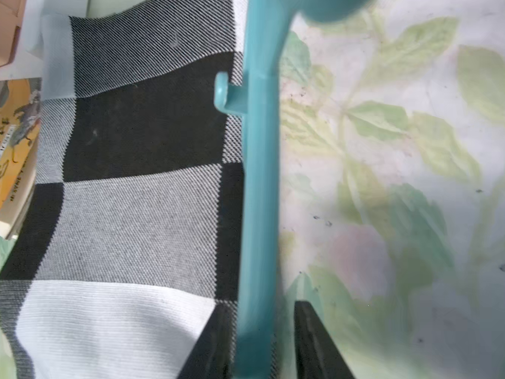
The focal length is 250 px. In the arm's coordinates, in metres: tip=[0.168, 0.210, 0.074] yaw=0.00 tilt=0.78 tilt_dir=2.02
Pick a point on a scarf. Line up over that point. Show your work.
Scarf: at (142, 208)
Going straight down, the gripper lands at: (300, 282)
Gap right in the image ~ -0.108 m
Gap up in the image ~ 0.043 m
Image right, in the arm's axes = (cos(yaw), sin(yaw)) = (cos(0.00), sin(0.00)) = (1.000, 0.000)
Image up, in the arm's axes = (-sin(yaw), cos(yaw)) = (0.000, 1.000)
Move = gap right * image right + gap up * image up = -0.108 * (1.000, 0.000) + 0.043 * (0.000, 1.000) = (-0.108, 0.043) m
Goal = tip + move = (0.168, 0.210) + (-0.108, 0.043) = (0.060, 0.253) m
Distance to move = sqrt((-0.108)**2 + 0.043**2) = 0.116 m
Lined up before moving (within 0.02 m)? 0.116 >= 0.02, so no
